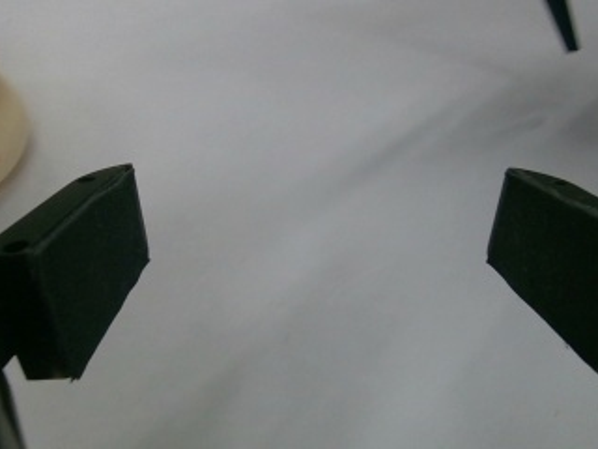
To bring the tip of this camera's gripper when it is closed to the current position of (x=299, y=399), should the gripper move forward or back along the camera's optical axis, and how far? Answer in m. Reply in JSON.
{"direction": "forward", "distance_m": 0.040}

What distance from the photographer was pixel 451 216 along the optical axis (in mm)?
205

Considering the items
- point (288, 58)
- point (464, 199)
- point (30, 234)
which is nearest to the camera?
point (30, 234)

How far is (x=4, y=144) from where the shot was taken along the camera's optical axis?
0.176m

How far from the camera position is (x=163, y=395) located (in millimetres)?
144

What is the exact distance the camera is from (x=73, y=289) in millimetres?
68

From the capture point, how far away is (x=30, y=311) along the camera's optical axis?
2.44 inches

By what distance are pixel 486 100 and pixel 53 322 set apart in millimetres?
275

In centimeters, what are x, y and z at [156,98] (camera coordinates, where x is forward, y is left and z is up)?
(23.6, 8.4, 7.4)

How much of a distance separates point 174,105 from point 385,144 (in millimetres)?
123

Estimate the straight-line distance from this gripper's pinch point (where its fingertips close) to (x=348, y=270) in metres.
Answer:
0.080

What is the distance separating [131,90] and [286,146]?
3.94 inches

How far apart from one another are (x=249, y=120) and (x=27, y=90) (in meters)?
0.129

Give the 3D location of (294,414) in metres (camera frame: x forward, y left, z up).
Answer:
(0.145, 0.002, -0.068)

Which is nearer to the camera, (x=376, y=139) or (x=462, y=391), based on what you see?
(x=462, y=391)

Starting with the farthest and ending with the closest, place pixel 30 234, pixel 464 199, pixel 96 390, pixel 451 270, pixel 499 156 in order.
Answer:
pixel 499 156 → pixel 464 199 → pixel 451 270 → pixel 96 390 → pixel 30 234

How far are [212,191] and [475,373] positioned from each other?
0.141 metres

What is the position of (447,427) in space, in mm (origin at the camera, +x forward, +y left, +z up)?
(147, -54, -74)

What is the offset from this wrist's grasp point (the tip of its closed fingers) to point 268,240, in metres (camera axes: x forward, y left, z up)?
(0.079, 0.018, -0.012)

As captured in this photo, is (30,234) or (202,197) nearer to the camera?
(30,234)

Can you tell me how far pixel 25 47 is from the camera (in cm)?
25.2

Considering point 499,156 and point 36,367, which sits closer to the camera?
point 36,367

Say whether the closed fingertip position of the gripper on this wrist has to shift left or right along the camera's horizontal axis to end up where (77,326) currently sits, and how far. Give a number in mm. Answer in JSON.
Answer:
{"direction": "left", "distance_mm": 42}

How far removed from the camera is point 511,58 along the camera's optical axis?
0.295m

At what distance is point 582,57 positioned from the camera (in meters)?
0.307

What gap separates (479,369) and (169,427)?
0.119 meters

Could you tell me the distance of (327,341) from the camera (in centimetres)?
16.2
